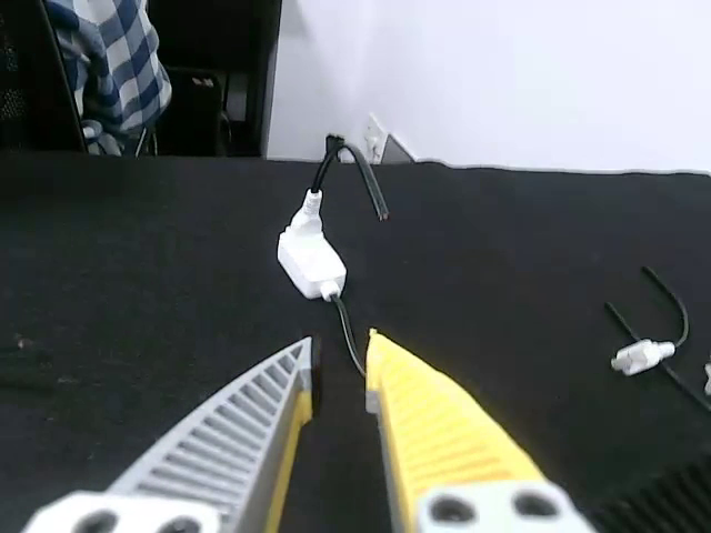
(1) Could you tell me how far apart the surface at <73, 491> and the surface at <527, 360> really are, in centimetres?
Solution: I'd say 25 cm.
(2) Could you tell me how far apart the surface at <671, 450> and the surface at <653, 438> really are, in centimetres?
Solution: I'd say 1 cm.
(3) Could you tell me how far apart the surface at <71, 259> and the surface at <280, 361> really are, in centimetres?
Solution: I'd say 25 cm.
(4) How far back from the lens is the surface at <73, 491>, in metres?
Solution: Roughly 0.20 m from the viewpoint.
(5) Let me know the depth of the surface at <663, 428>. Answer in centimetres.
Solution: The depth is 29 cm.
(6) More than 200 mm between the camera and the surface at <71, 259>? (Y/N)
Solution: Y.
